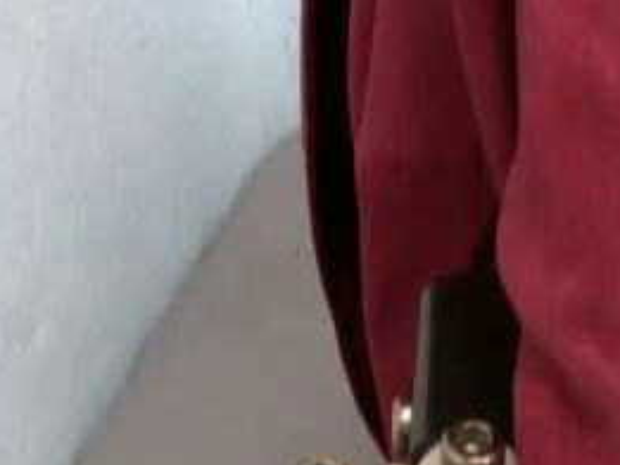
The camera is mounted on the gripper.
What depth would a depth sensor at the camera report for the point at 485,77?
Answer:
11.7 cm
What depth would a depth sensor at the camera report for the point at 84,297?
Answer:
59.6 cm
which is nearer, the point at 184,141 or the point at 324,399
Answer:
the point at 324,399
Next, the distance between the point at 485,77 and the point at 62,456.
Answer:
52.5 cm
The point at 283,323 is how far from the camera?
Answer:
63.0 cm
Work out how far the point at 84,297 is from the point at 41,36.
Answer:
13.9 cm
